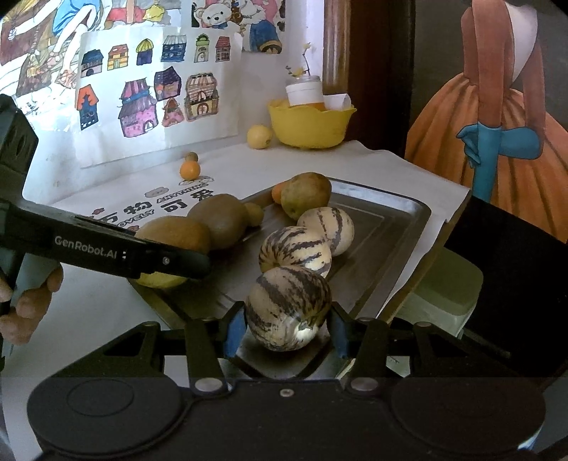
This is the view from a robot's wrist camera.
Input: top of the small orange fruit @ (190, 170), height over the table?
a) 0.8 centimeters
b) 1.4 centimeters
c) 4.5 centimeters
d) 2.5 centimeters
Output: d
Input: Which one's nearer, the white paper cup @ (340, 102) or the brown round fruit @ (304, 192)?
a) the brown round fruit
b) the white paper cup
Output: a
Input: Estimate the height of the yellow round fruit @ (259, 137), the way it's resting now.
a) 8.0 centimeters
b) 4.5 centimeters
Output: b
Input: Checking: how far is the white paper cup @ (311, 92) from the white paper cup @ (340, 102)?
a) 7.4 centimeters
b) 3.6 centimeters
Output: a
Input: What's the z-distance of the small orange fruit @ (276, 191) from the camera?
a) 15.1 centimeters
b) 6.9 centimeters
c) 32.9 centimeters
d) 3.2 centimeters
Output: c
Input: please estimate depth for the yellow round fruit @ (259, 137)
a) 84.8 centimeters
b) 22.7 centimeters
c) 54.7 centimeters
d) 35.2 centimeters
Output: c
